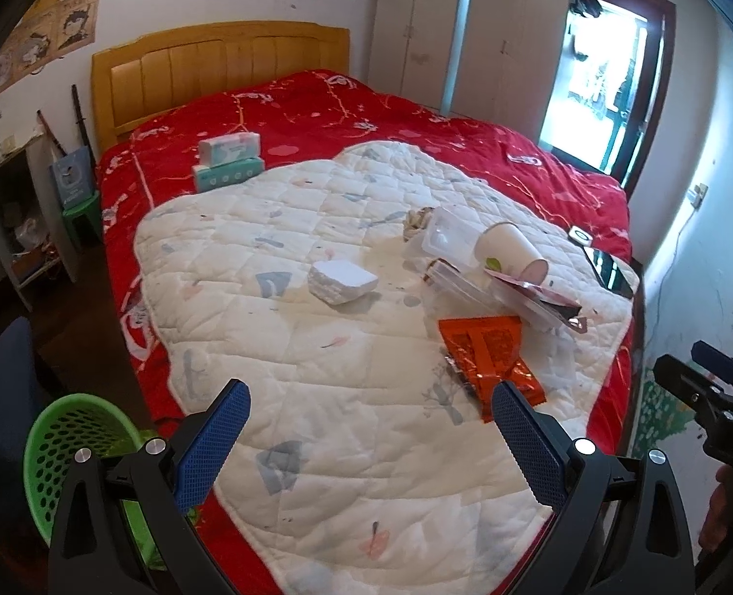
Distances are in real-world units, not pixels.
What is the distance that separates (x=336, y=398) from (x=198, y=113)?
1480 mm

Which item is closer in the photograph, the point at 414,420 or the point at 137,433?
the point at 414,420

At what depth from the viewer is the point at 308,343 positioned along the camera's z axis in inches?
10.74

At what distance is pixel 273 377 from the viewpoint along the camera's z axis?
0.244 metres

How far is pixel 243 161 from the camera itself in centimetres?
57.1

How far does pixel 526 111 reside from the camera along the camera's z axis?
143.5 centimetres

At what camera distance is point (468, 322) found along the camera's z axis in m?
0.276

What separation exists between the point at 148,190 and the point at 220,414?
2.404ft

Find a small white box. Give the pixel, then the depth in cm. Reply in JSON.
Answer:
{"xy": [342, 280], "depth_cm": 30.5}

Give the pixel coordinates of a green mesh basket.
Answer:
(71, 451)

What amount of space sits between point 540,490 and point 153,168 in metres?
0.945

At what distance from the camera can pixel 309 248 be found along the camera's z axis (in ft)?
1.318

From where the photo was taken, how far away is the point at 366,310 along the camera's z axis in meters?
0.324

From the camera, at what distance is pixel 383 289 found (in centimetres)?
36.0

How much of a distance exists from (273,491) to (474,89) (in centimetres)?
225.7

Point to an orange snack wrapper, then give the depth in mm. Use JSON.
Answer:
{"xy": [486, 353], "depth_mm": 247}

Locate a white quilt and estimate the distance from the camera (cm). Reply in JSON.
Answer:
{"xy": [320, 373], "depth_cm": 25.2}

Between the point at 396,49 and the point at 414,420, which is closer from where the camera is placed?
the point at 414,420

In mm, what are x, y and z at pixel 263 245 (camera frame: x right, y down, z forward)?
(-138, -71, 386)

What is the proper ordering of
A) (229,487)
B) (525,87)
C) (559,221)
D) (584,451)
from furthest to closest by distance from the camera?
1. (525,87)
2. (559,221)
3. (229,487)
4. (584,451)

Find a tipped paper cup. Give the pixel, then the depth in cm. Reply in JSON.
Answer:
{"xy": [508, 249], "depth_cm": 33.9}

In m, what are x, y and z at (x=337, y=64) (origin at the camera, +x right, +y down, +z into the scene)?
(-0.220, -1.711, 1.709)
